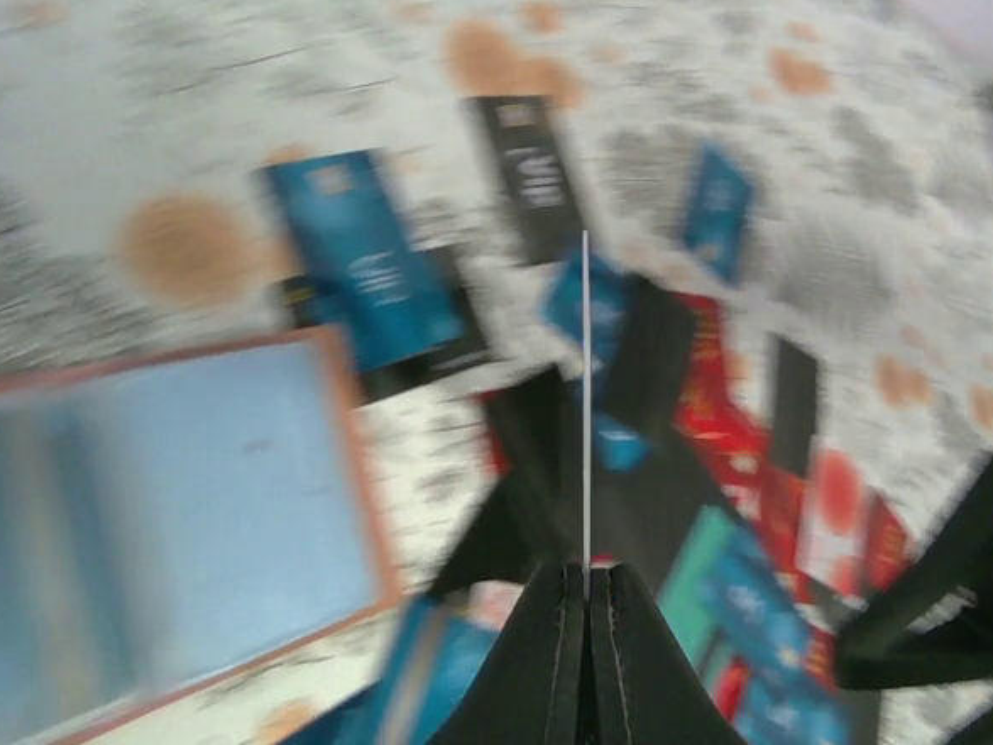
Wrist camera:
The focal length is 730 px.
An instruction says 'move ___ from the black card near (x=543, y=210) to reach the blue VIP card near (x=723, y=193)' in the camera's view. Which word would make it wrong, right or left?
Answer:
left
Counting the black card near (x=543, y=210) and the blue VIP card near (x=723, y=193), how many lie further right in the image than the blue VIP card near (x=723, y=193): one or none?
Answer:
none
